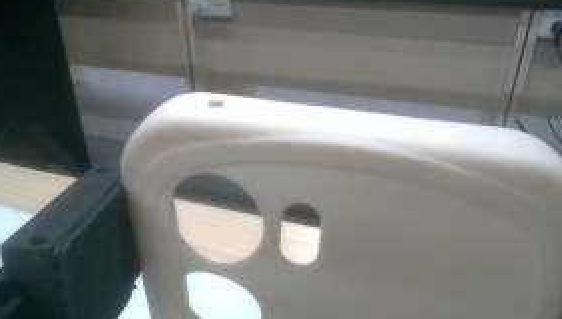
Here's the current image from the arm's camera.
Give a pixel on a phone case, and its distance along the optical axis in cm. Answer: x=359, y=248, 8 cm
